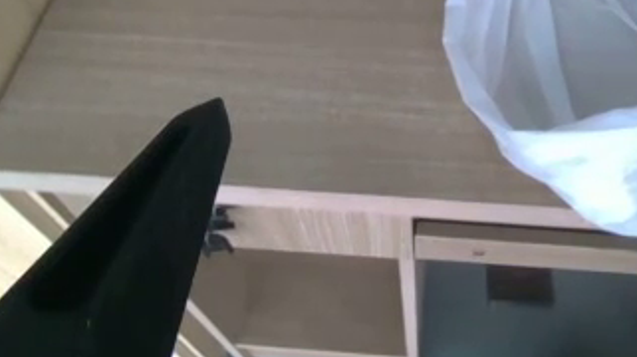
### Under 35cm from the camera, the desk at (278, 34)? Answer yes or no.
no

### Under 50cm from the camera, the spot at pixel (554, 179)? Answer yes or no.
yes

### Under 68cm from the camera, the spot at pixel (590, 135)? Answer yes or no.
yes

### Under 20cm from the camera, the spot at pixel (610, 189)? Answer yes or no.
no

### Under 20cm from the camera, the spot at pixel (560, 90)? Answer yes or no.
no

